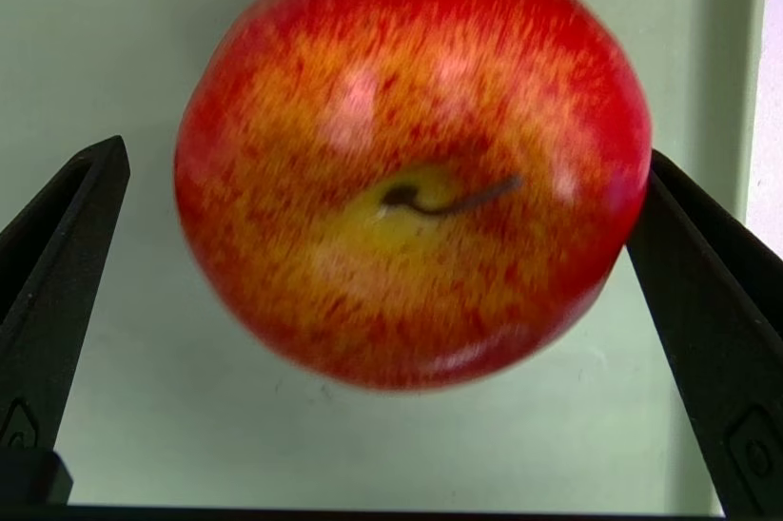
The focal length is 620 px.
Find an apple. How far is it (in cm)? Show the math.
Position in the image: (412, 156)
Endpoints: (211, 60), (610, 267)
Apparent span = √((610 - 211)² + (267 - 60)²) = 449 px
True span ≈ 6.7 cm
Distance from the camera = focal length · true span / apparent span = 620 · 6.7 / 449 = 9.3 cm
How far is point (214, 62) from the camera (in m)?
0.092
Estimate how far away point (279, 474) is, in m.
0.184
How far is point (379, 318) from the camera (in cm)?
9.3
